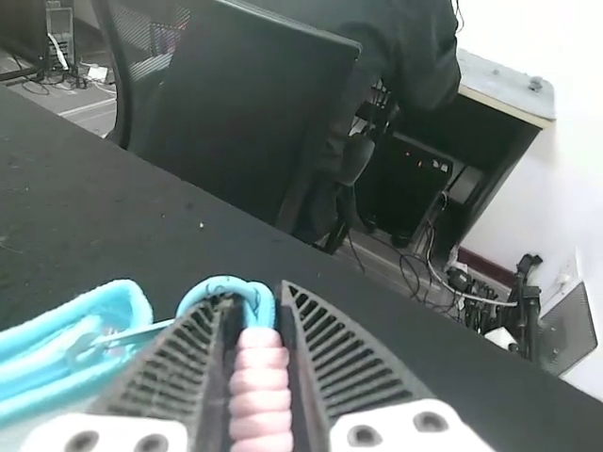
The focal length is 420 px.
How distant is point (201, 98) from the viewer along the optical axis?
2.018 ft

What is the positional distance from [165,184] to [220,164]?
0.214 metres

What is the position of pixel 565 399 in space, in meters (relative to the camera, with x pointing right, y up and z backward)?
(0.229, -0.155, -0.380)

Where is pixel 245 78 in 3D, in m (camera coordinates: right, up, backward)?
(-0.088, 0.203, -0.585)

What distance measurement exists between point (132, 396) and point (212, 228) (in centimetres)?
35.2

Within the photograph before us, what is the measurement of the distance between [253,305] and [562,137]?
146.5 centimetres

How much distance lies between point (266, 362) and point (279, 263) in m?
0.301

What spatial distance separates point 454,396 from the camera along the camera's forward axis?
0.353 metres

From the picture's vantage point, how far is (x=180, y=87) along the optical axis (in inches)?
24.19

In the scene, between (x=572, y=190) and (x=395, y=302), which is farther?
(x=572, y=190)

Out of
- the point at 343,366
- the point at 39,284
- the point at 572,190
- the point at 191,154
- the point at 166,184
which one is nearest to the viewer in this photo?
the point at 343,366

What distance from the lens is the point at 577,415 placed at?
37.0cm

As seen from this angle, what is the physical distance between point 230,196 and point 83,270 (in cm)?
36.0

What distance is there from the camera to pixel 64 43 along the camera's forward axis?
1.918 metres

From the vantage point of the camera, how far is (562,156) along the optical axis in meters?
1.342

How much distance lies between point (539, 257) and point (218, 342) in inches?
64.77

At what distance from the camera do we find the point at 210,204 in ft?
1.494

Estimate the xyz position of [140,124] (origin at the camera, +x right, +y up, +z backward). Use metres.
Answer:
(-0.267, 0.161, -0.676)

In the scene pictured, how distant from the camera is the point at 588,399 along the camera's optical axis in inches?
15.20

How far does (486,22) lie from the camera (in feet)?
4.213

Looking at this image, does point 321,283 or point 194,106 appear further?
point 194,106

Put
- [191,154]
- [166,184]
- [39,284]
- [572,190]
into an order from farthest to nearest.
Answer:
[572,190] > [191,154] > [166,184] > [39,284]

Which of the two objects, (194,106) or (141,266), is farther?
(194,106)
